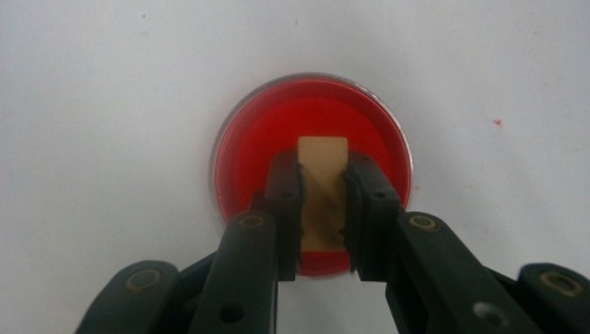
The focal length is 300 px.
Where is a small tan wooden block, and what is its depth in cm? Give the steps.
Pixel: (322, 150)
Opposite edges: (322, 138), (322, 249)
Size in the image = 249 − 138 = 111 px
Physical size ≈ 3.4 cm
Depth = focal length × physical size / size in the image = 300 × 3.4 / 111 = 9.2 cm
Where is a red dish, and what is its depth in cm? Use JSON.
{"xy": [306, 105], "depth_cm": 11.9}
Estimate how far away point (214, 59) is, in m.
0.126
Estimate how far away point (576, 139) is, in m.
0.144
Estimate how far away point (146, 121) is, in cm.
12.4
